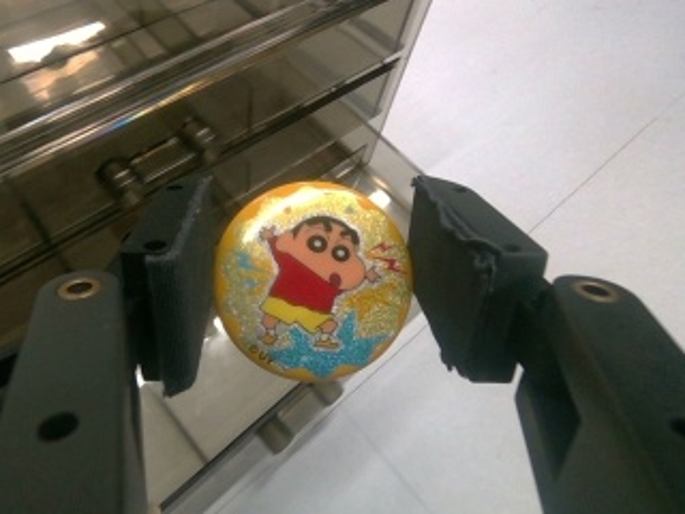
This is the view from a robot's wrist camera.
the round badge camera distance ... 9.1 cm
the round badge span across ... 3.9 cm
